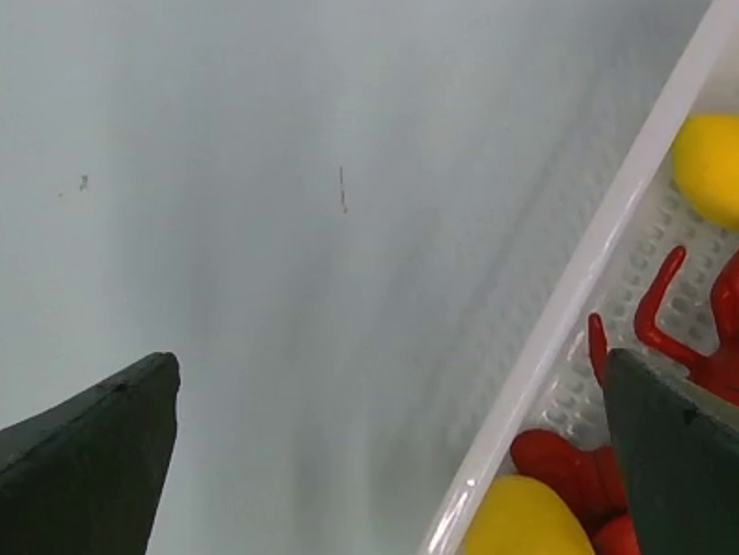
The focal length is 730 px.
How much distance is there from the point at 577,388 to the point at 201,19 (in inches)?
11.20

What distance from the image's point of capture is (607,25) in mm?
393

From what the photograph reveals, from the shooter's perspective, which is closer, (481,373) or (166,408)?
(166,408)

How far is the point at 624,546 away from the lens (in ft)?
1.03

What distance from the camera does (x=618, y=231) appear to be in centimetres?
28.6

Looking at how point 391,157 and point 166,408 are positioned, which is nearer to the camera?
point 166,408

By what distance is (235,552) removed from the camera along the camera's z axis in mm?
383

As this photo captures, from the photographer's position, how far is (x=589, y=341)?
1.181 ft

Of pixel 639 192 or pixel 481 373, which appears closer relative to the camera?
pixel 639 192

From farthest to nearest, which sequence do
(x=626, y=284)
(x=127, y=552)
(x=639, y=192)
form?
(x=626, y=284) → (x=639, y=192) → (x=127, y=552)

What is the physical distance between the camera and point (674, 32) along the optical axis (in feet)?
1.29

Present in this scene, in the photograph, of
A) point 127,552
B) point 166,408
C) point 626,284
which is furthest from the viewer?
point 626,284

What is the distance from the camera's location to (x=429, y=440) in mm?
383

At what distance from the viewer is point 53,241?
39.2cm

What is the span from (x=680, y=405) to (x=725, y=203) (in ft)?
0.91

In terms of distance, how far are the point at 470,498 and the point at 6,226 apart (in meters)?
0.28

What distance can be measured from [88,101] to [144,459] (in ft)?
1.04

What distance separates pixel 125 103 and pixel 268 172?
8.7cm

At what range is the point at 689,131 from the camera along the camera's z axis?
1.148ft

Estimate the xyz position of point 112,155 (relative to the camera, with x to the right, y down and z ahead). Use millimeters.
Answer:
(-138, -66, 394)

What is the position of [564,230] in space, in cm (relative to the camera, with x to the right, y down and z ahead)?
(10.6, -2.6, 38.7)

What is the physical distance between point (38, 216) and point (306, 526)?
218mm

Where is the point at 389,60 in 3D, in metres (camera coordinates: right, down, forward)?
(0.011, -0.119, 0.393)
